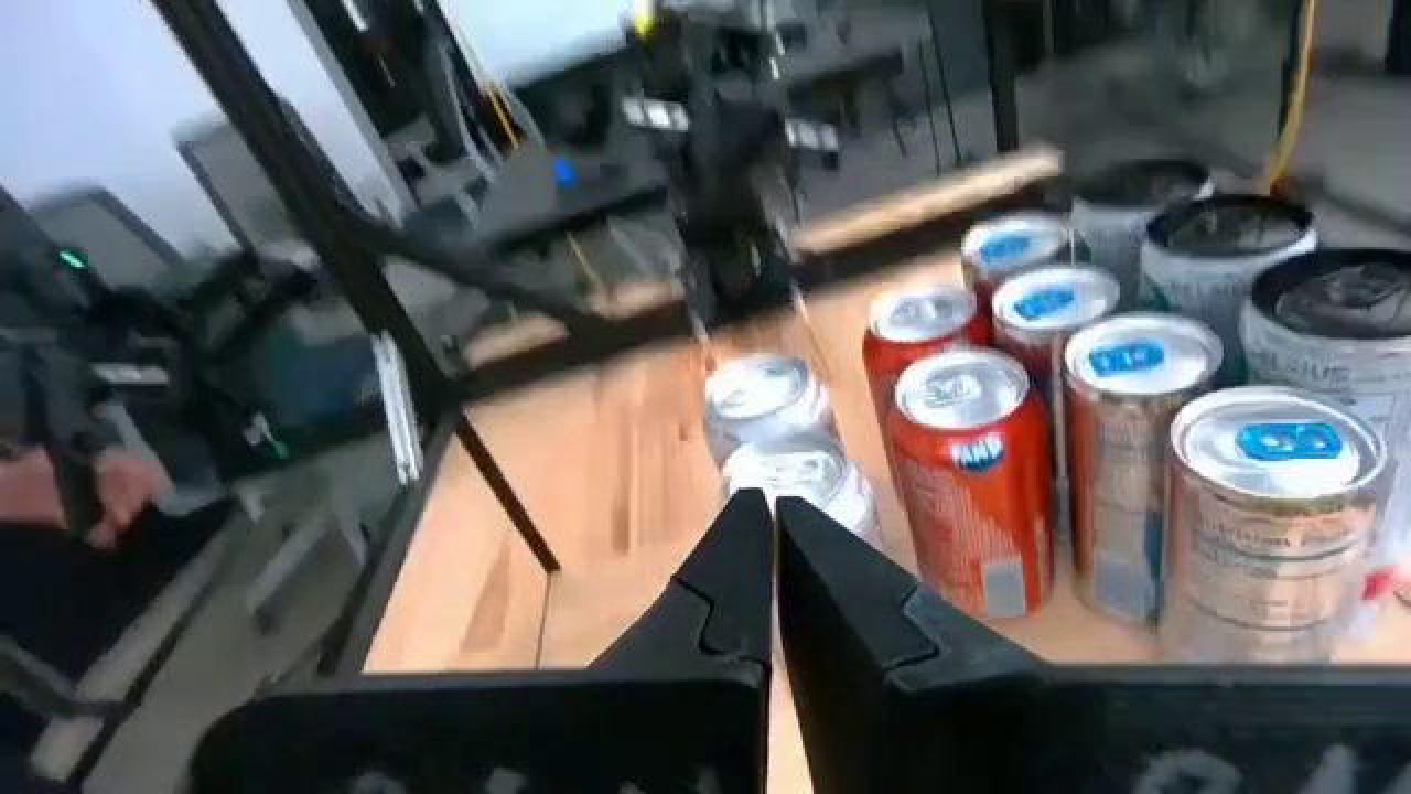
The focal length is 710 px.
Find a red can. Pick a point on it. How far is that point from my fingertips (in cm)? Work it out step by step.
Where the fingertips would meet: pixel (788, 517), depth ≈ 10.9 cm
Red can: pixel (966, 426), depth ≈ 28.1 cm
Ahead = object depth − fingertip depth = 28.1 − 10.9 = 17.2 cm
Right of the fingertips ≈ 8.7 cm
Down from the fingertips ≈ -0.7 cm
Distance = √(ahead² + right² + down²) = √(17.2² + 8.7² + (-0.7)²) = 19.3 cm
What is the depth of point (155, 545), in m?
2.184
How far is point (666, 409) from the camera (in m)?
0.673
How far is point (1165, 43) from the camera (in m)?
3.022
